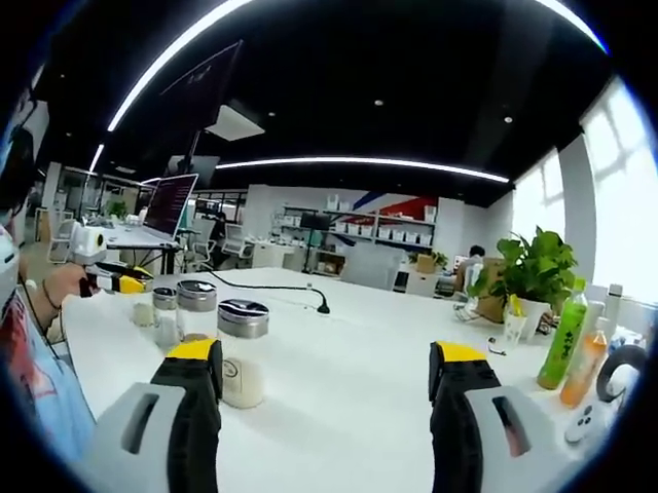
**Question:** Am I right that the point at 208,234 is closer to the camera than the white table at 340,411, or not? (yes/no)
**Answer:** No

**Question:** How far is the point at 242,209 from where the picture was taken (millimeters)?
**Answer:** 5357 millimeters

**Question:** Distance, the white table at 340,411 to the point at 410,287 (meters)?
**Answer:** 2.830 meters

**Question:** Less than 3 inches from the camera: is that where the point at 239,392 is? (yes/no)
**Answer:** No

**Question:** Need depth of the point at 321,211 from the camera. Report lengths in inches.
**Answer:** 211.2 inches

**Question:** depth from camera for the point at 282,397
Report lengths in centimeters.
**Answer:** 21.7 centimeters

